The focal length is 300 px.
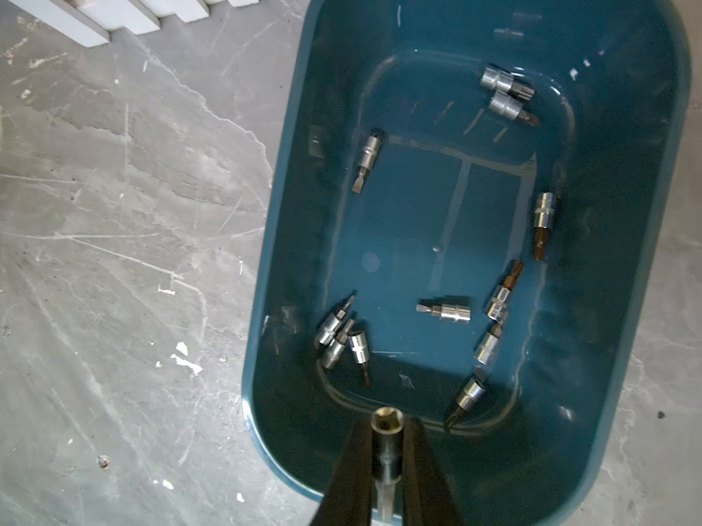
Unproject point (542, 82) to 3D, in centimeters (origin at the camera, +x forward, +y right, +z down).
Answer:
(16.7, 11.6, -10.2)

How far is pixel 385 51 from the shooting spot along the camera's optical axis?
176mm

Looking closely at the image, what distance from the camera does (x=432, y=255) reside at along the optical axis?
18.8 cm

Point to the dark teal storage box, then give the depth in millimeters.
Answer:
[270,319], 149 millimeters

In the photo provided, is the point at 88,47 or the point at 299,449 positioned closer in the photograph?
the point at 299,449

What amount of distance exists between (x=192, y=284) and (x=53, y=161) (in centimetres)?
12.9

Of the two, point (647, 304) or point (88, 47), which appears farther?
point (88, 47)

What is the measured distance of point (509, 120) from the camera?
17.5 centimetres

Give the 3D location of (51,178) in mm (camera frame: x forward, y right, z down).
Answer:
(235, -210, -56)

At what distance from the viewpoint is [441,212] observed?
185 millimetres

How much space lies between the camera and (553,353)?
0.156 metres

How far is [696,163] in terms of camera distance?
16.2 centimetres

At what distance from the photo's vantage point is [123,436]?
0.772 ft

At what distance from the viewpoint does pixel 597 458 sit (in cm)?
11.8

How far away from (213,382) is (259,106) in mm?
182

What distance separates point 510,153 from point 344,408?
0.608 ft

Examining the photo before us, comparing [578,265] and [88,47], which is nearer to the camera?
[578,265]

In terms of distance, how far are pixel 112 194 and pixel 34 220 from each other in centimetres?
6.2
